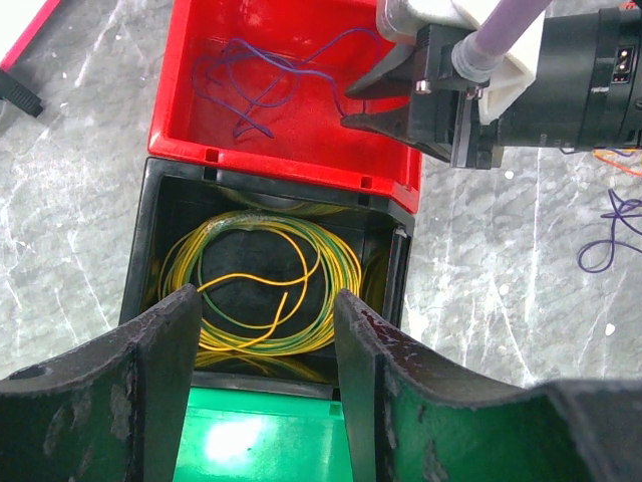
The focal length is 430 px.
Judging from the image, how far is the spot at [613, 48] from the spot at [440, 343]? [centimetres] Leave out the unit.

23.3

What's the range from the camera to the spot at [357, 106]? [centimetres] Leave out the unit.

33.8

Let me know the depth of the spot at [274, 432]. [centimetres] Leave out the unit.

31.0

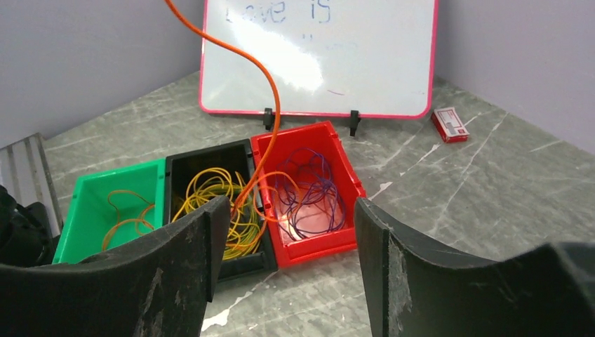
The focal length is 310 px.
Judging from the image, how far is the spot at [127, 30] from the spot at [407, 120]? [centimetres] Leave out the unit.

56.5

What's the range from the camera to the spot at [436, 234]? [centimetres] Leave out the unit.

40.9

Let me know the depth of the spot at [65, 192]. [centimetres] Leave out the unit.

50.5

